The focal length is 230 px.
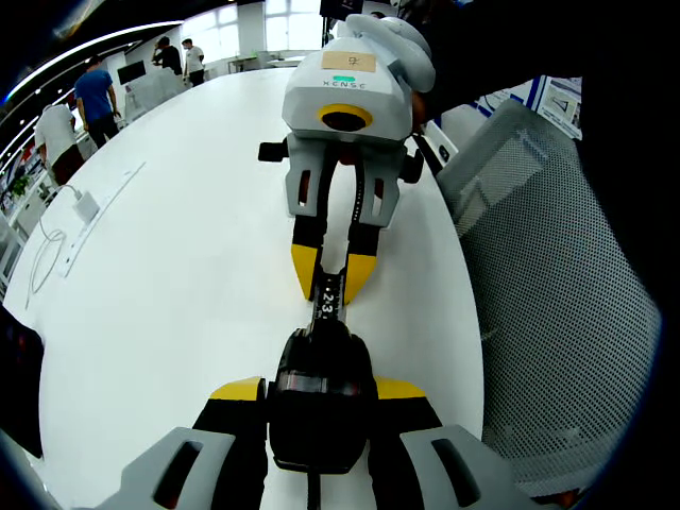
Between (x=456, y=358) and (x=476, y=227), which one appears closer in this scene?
(x=456, y=358)

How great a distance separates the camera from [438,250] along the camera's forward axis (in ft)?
0.759

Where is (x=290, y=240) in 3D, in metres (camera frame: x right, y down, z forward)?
(-0.038, -0.029, 0.225)

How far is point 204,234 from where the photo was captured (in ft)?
0.740

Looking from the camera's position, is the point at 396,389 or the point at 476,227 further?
the point at 476,227

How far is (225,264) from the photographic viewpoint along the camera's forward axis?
20.6 cm

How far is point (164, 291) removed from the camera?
0.184 meters

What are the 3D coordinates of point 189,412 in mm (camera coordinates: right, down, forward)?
(-111, 115, 129)

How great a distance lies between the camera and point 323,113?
0.096 m

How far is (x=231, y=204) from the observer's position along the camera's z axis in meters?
0.253

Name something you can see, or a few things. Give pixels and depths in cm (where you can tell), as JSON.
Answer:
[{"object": "blade", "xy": [328, 304], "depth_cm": 18.1}, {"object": "case", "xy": [320, 395], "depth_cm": 7.6}, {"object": "mesh chair", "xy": [554, 276]}]

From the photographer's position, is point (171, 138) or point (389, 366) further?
point (171, 138)

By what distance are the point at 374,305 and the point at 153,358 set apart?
209 mm

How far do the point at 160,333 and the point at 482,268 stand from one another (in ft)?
1.192

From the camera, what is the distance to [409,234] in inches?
9.45

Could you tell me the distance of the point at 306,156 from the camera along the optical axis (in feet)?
0.497

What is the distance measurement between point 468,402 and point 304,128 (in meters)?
0.245

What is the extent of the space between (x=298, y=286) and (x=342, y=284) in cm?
4.0
